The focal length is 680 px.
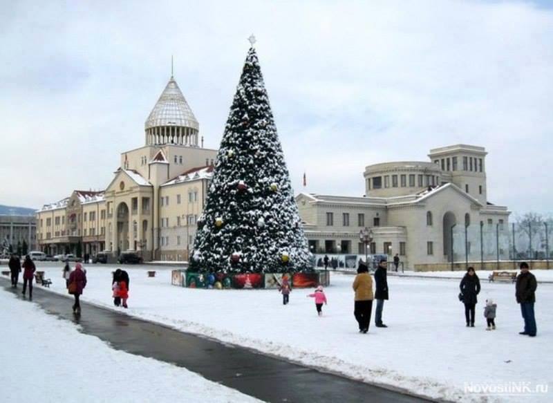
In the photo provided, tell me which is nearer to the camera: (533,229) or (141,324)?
(141,324)

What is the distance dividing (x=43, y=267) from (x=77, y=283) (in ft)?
170

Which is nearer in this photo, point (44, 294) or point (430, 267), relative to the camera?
point (44, 294)

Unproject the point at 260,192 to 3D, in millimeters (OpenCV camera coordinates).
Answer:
(-816, -451, 33969)

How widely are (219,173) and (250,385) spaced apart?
25.2 m

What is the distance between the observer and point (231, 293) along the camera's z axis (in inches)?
1190

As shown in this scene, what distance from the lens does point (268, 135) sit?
3462 centimetres

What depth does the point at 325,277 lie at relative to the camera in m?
36.9

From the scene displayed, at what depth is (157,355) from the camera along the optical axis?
1257cm

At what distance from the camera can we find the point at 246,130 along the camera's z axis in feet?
113

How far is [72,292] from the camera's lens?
20766mm

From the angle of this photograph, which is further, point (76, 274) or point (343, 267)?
point (343, 267)

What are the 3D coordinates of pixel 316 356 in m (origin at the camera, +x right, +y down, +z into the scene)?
(0.72, 2.80, 12.23)

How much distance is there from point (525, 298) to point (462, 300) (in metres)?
2.18

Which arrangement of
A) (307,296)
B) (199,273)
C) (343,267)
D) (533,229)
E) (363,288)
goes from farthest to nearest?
(343,267) > (533,229) > (199,273) > (307,296) > (363,288)

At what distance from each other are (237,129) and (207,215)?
4652 mm

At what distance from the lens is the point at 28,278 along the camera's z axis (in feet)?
91.5

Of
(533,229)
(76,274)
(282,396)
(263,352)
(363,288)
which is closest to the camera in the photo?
(282,396)

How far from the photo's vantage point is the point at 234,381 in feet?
33.3

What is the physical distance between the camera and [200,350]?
43.3 ft

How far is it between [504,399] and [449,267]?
172 feet

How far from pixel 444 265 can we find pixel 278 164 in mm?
30818

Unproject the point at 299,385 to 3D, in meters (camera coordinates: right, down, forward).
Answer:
(0.34, 2.69, 9.91)
